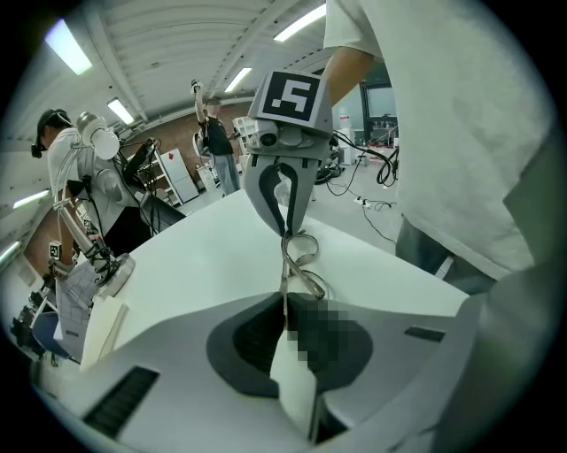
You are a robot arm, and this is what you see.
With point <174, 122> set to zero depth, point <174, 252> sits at -238.4 cm.
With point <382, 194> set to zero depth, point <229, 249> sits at -161.3 cm.
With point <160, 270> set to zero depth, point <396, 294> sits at -10.6 cm.
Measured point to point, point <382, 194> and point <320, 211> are 112.6 cm apart.
